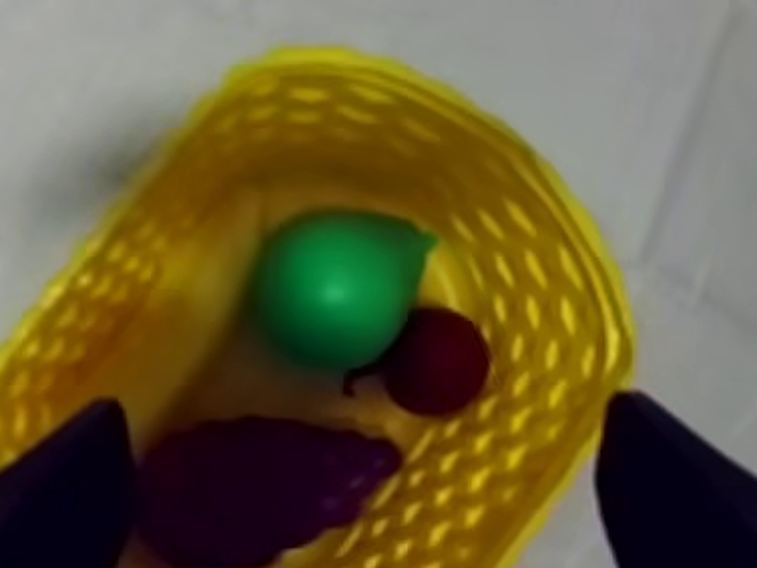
How far is the pear at pixel (334,284) located from the basket at pixel (302,71)?
81 mm
Which of the basket and the pear is at the greater distance from the camera?
The pear
The pear width?
59 mm
Give me the range from the camera to the red fruit.
311 mm
